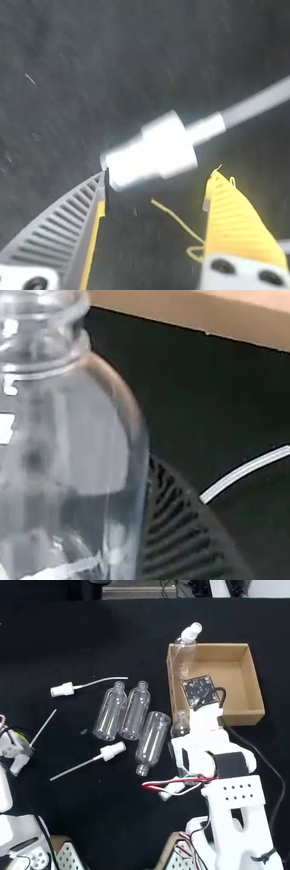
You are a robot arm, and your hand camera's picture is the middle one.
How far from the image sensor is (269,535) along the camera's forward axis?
0.708ft

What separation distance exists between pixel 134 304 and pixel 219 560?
0.106m

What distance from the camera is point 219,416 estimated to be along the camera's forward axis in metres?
0.211

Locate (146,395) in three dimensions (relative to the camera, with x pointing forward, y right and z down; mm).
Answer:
(207, 1, -14)

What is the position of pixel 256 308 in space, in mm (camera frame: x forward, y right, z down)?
(167, 32, -36)

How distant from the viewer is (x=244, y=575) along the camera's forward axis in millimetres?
100

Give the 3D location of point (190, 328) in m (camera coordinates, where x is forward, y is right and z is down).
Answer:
(0.202, 0.016, -0.038)

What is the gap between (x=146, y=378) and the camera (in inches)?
8.13

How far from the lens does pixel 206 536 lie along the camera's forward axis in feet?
0.357

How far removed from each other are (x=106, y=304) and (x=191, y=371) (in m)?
0.041

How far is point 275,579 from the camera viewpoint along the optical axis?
0.217 meters

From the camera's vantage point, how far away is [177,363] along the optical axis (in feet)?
0.683

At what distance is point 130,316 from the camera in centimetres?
20.4

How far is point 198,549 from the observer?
0.106 m
